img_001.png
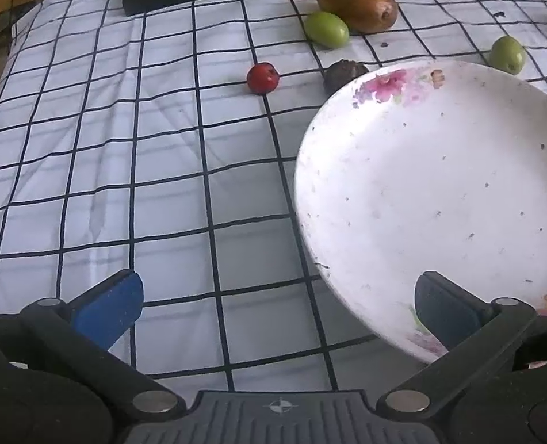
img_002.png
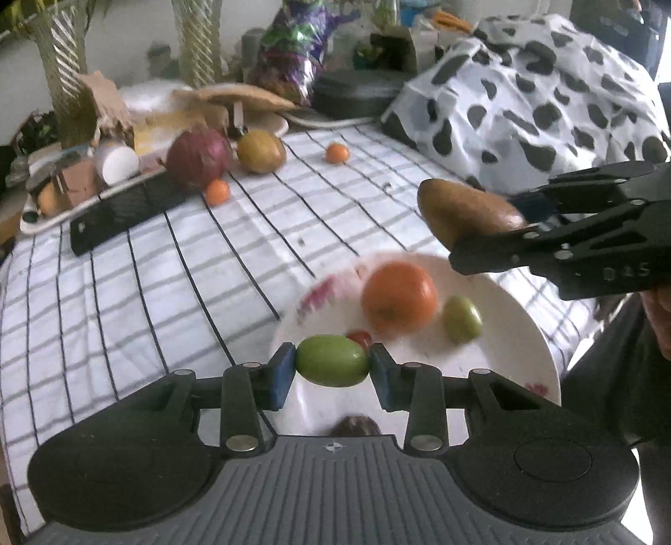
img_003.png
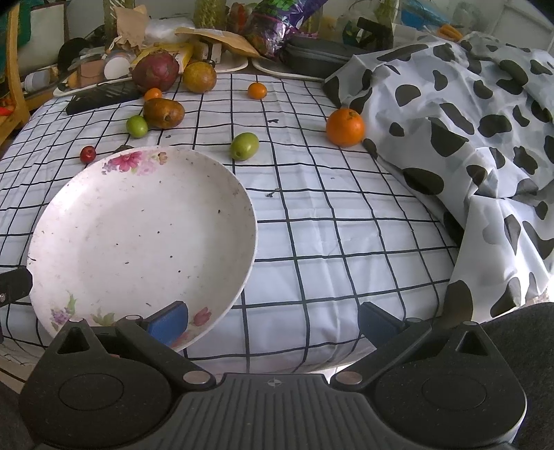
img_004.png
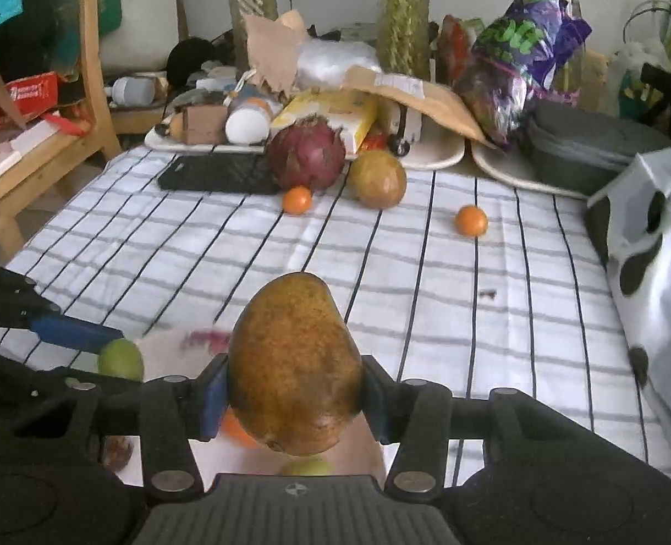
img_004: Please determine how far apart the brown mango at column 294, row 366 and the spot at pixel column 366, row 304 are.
19.4 cm.
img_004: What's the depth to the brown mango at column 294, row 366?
11.9 cm.
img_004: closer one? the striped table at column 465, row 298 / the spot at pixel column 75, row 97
The striped table at column 465, row 298.
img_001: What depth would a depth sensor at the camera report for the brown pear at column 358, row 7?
30.0 cm.
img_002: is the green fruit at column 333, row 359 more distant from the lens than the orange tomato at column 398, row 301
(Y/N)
N.
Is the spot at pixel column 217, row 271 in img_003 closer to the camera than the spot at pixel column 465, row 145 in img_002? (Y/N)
Y.
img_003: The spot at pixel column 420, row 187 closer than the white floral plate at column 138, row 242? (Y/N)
N.
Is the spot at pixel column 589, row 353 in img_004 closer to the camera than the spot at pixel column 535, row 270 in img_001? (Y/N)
N.
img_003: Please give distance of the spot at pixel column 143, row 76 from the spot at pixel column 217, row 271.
33.5 cm.
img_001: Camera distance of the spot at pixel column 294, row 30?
33.4 cm.
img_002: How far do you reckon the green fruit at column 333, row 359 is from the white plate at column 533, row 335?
16.8 cm.
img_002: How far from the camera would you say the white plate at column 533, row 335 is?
20.4 cm.
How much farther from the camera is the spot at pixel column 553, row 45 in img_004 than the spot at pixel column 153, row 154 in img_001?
11.0 cm.
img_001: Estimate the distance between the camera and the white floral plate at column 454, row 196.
23.4 cm.
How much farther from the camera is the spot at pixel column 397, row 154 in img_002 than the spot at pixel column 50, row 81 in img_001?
10.2 cm.
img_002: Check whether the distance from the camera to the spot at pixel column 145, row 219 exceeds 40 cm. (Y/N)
N.
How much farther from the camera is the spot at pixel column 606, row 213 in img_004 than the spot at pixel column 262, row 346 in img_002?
12.9 cm.
